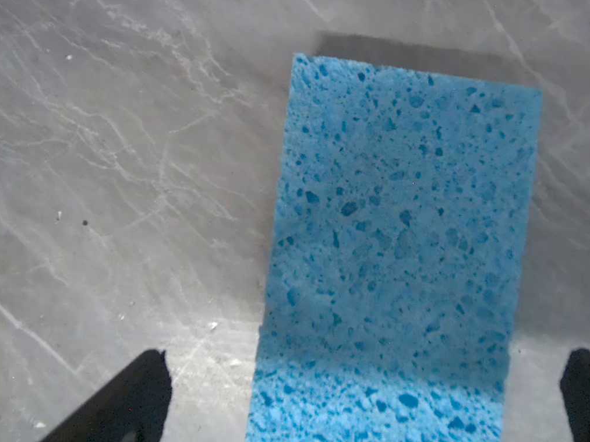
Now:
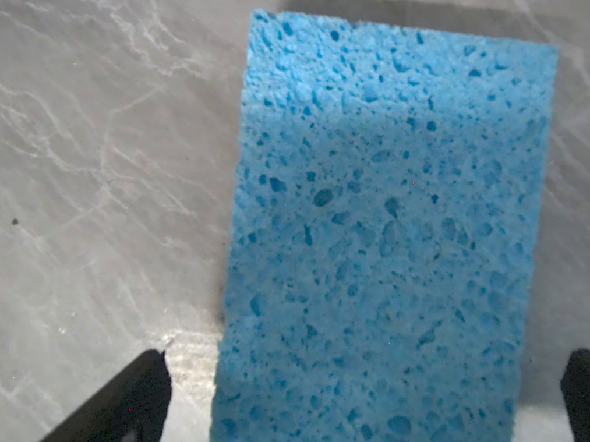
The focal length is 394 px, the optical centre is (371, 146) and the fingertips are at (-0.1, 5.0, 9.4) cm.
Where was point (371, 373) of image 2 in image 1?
[386, 355]
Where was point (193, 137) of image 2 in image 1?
[237, 155]
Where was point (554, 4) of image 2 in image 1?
[542, 51]
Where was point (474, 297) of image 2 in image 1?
[472, 294]
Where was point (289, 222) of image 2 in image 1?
[320, 228]
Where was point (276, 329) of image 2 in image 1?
[308, 317]
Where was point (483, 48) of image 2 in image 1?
[482, 89]
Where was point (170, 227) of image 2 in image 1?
[217, 231]
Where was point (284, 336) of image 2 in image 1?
[314, 323]
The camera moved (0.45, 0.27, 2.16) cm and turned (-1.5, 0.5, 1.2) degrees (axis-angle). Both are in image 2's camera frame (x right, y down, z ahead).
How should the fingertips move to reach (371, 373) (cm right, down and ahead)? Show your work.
Same point in image 1: (386, 355)
Lens distortion: small
Without the rotation = (386, 355) rotated by (1.5, -0.5, -1.2) degrees = (387, 342)
Disparity in y = 342 - 373 = -31 px
Pixels from centre = 342 - 146 = 196 px
Depth = (focal length * move down - pixels from centre * move ahead) / disparity = (394 * 0.27 - 196 * 2.16) / (-31) = (106.38 - 423.36) / (-31) = -316.98 / (-31) = 10.2 cm
Right of the camera: about 0.0 cm
Down from the camera: about 5.5 cm
Offset = (right, down, depth) - fingertips = (0.0, 5.5, 10.2) - (-0.1, 5.0, 9.4) = (0.1, 0.5, 0.8) cm
Between the fingers? yes
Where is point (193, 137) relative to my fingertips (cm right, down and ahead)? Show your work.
Same point in image 1: (237, 155)
Lens distortion: small
Without the rotation = (237, 155) rotated by (1.5, -0.5, -1.2) degrees = (233, 148)
Disparity in x = 233 - 193 = 40 px
Pixels from centre = 233 - 371 = -138 px
Depth = (focal length * move right - pixels from centre * move ahead) / disparity = (394 * 0.45 - (-138) * 2.16) / 40 = (177.3 - (-298.08)) / 40 = 475.38 / 40 = 11.9 cm
Right of the camera = (x - centre x) * depth / focal length = (193 - 371) * 11.9 / 394 = -5.4 cm
Down from the camera = (y - centre y) * depth / focal length = (137 - 146) * 11.9 / 394 = -0.3 cm
Offset = (right, down, depth) - fingertips = (-5.4, -0.3, 11.9) - (-0.1, 5.0, 9.4) = (-5.3, -5.3, 2.5) cm
Between the fingers? no
